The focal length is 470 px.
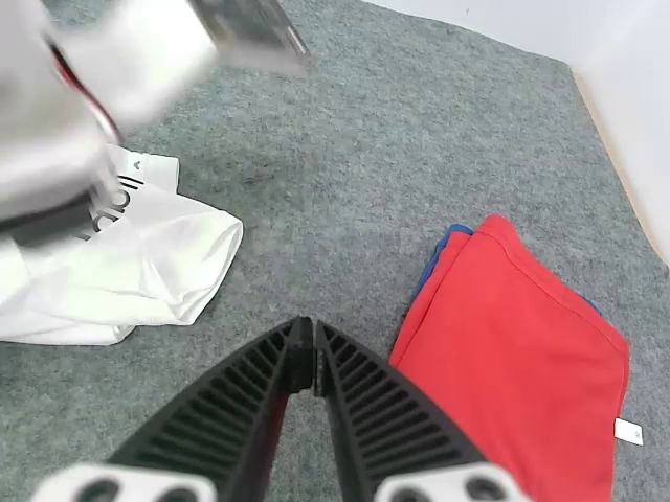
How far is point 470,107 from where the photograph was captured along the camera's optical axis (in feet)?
1.596

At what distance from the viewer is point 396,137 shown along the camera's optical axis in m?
0.427

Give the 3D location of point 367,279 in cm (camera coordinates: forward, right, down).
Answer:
(34.1, 2.7, 2.4)

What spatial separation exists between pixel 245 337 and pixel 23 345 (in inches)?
4.59

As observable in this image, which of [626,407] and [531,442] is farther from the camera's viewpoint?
[626,407]

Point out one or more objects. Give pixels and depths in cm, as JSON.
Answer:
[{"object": "blue shirt", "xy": [443, 244], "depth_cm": 34.6}, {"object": "folded red shirt", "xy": [513, 346], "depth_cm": 32.1}]

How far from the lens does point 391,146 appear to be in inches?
16.47

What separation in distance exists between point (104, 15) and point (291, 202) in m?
0.212

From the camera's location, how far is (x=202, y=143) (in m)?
0.351

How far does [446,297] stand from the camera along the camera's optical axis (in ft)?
1.038

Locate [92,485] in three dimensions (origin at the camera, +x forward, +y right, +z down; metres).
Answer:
(0.070, -0.035, 0.035)

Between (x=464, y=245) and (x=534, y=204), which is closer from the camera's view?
(x=464, y=245)

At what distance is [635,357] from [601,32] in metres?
0.398

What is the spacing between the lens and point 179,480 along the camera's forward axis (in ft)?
0.233

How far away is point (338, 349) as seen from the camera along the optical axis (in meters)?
0.121

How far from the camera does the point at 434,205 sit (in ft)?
1.313

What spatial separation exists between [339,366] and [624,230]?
45.7 centimetres

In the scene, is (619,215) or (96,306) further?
(619,215)
